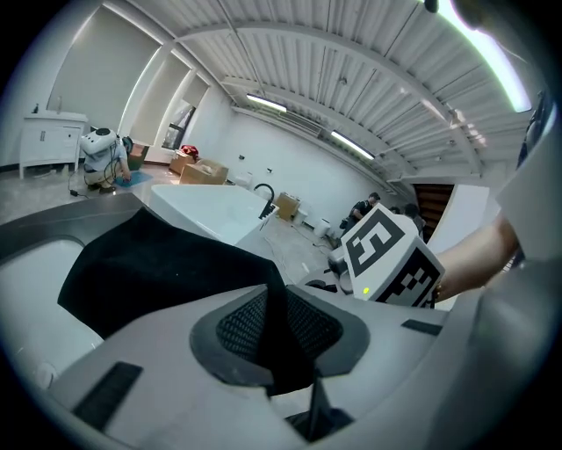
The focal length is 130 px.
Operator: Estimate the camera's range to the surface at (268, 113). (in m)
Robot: ~3.601 m
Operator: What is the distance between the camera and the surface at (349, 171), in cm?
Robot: ~393.1 cm
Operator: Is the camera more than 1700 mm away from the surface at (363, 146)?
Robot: yes
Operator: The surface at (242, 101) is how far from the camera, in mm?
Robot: ~3568 mm
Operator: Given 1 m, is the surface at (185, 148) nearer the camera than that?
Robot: no
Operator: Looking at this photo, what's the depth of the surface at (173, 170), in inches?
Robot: ~106.8 in
